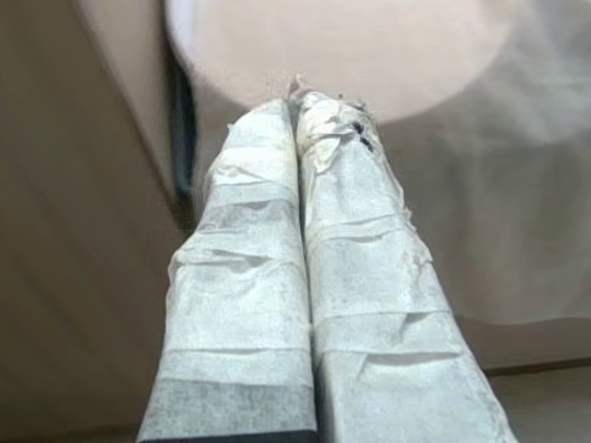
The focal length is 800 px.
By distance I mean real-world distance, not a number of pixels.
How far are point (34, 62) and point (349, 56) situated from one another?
230 millimetres

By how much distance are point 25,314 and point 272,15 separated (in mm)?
295

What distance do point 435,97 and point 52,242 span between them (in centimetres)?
26.4

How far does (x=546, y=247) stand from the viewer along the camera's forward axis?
23.82 inches

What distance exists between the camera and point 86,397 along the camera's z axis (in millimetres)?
774

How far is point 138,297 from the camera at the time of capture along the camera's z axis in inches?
23.51

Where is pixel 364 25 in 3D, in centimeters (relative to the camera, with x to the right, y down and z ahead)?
(4.5, -13.4, 53.9)

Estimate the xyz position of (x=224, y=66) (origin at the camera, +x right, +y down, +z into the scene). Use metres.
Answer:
(-0.049, -0.104, 0.524)

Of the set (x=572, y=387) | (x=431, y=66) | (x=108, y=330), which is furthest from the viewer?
(x=572, y=387)

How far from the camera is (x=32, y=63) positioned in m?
0.36

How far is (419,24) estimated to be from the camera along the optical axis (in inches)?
21.03

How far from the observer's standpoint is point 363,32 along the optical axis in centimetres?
53.5

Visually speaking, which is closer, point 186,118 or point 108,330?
point 186,118

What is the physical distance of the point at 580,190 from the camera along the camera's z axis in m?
0.55

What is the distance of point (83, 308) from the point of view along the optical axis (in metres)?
0.60

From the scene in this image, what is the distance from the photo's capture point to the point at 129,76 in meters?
0.42

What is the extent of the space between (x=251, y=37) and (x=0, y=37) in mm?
223

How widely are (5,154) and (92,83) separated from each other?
0.08 meters

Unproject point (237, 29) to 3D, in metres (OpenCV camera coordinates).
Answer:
(-0.041, -0.134, 0.543)

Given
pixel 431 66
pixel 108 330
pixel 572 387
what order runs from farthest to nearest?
1. pixel 572 387
2. pixel 108 330
3. pixel 431 66

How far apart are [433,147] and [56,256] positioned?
0.26 metres

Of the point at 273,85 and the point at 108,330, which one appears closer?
the point at 273,85
